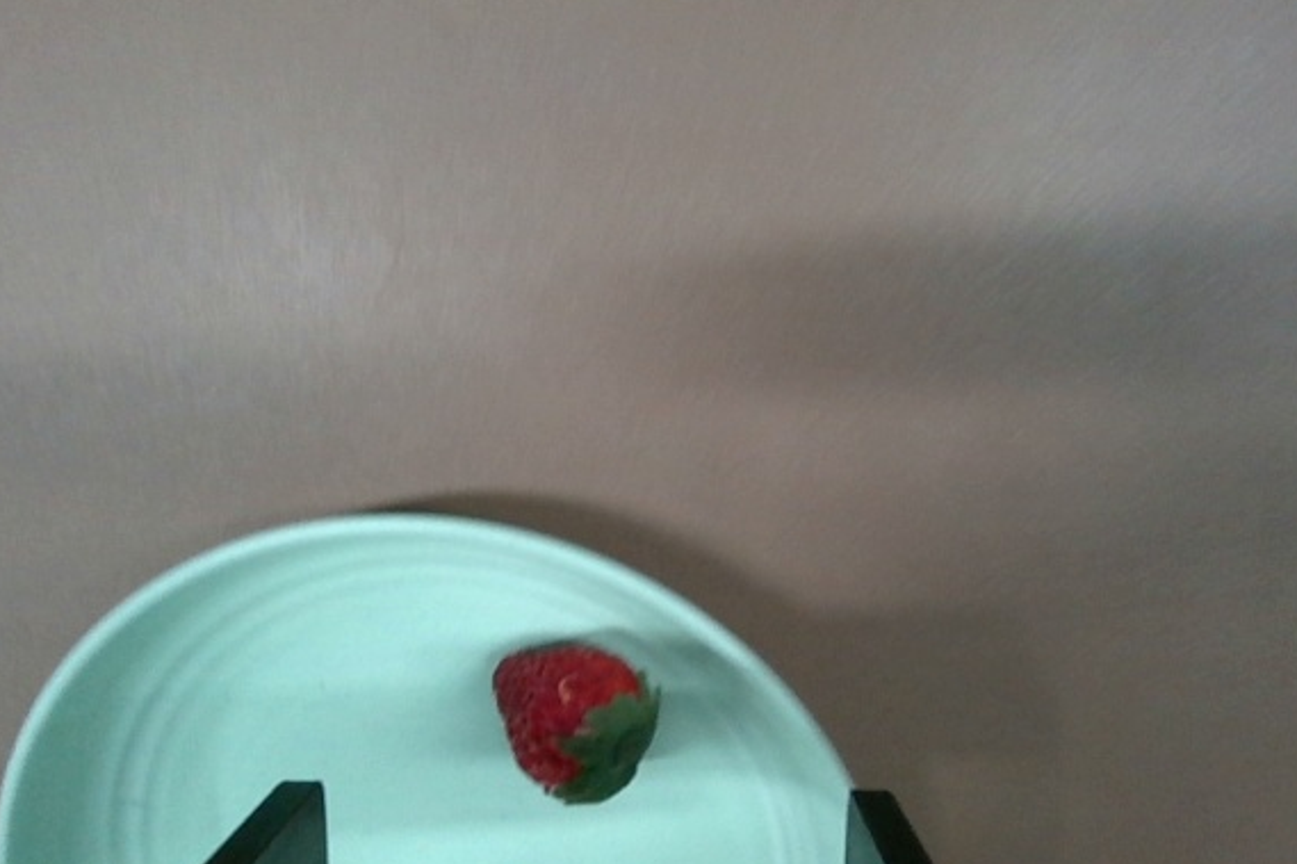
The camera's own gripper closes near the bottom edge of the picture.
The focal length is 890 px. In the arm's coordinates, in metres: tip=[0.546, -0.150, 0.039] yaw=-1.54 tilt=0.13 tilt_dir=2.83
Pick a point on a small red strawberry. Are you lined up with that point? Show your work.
Small red strawberry: pixel (577, 710)
Spot straight below the gripper: (596, 789)
Error right in the image ~ -0.003 m
Error up in the image ~ 0.017 m
Image right, in the arm's axes = (cos(yaw), sin(yaw)) = (cos(-1.54), sin(-1.54)) = (0.031, -1.000)
Image up, in the arm's axes = (-sin(yaw), cos(yaw)) = (1.000, 0.031)
Move = error right * image right + error up * image up = -0.003 * (0.031, -1.000) + 0.017 * (1.000, 0.031) = (0.017, 0.004) m
Goal = tip + move = (0.546, -0.150) + (0.017, 0.004) = (0.563, -0.146) m
Distance to move = sqrt(0.017**2 + 0.004**2) = 0.017 m
Lined up (within 0.02 m)? 0.017 < 0.02, so yes
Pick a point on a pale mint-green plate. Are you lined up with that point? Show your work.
Pale mint-green plate: pixel (324, 653)
Spot straight below the gripper: (596, 789)
Error right in the image ~ -0.063 m
Error up in the image ~ 0.021 m
Image right, in the arm's axes = (cos(yaw), sin(yaw)) = (cos(-1.54), sin(-1.54)) = (0.031, -1.000)
Image up, in the arm's axes = (-sin(yaw), cos(yaw)) = (1.000, 0.031)
Move = error right * image right + error up * image up = -0.063 * (0.031, -1.000) + 0.021 * (1.000, 0.031) = (0.019, 0.064) m
Goal = tip + move = (0.546, -0.150) + (0.019, 0.064) = (0.565, -0.086) m
Distance to move = sqrt(0.019**2 + 0.064**2) = 0.067 m
Lined up (within 0.02 m)? 0.067 >= 0.02, so no
